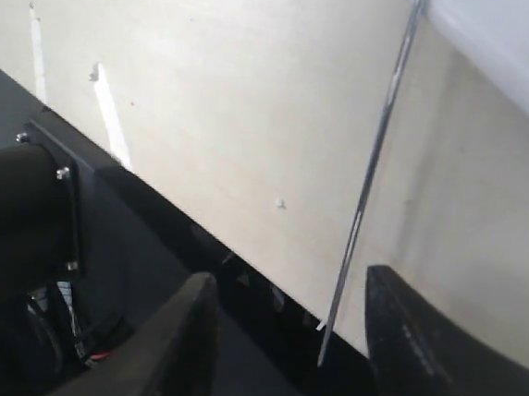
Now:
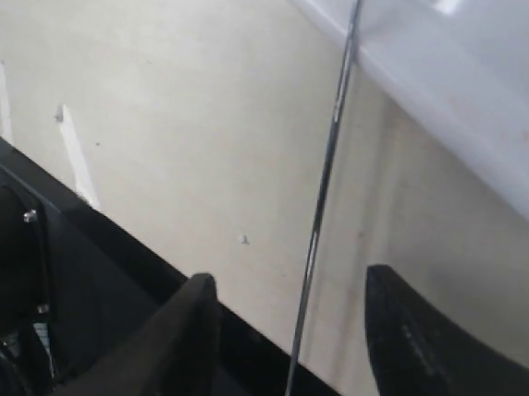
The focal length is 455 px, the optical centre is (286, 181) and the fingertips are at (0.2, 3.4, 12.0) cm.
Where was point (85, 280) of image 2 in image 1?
[115, 239]
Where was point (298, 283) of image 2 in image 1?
[339, 251]
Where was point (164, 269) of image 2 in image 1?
[195, 231]
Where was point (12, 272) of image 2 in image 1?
[43, 228]
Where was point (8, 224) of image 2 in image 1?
[40, 181]
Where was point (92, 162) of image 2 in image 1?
[126, 123]
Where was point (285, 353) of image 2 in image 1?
[319, 320]
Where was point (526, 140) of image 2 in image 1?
out of view
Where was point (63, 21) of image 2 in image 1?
out of view
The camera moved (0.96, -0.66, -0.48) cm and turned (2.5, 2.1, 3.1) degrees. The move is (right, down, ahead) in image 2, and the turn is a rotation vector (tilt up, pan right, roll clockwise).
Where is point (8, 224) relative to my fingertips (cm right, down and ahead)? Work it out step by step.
Same point in image 1: (40, 181)
Lens distortion: small, but the point shifts too little to triangulate reliably
Depth ≈ 29.5 cm
Right of the camera ≈ -17.8 cm
Down from the camera ≈ 2.8 cm
Offset = (right, down, depth) − fingertips = (-17.8, 2.8, 29.5) − (0.2, 3.4, 12.0) = (-18.0, -0.6, 17.5) cm
Would closing now pinch that exact spot? no
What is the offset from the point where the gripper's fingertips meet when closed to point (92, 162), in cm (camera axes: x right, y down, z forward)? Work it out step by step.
Same point in image 1: (126, 123)
Lens distortion: small
Without the rotation = (126, 123) rotated by (-2.5, -2.1, -3.1) degrees = (105, 152)
Shift in x = 105 − 92 = 13 px
Pixels from centre = 105 − 286 = -181 px
Depth = (focal length × move right − pixels from centre × move ahead) ÷ shift = (455 × 0.96 − (-181) × (-0.48)) ÷ 13 = (436.8 − 86.88) ÷ 13 = 349.92 ÷ 13 = 26.9 cm
Right of the camera = (x − centre x) × depth ÷ focal length = (92 − 286) × 26.9 ÷ 455 = -11.5 cm
Down from the camera = (y − centre y) × depth ÷ focal length = (162 − 181) × 26.9 ÷ 455 = -1.1 cm
Offset = (right, down, depth) − fingertips = (-11.5, -1.1, 26.9) − (0.2, 3.4, 12.0) = (-11.7, -4.5, 14.9) cm
Would closing now pinch that exact spot? no
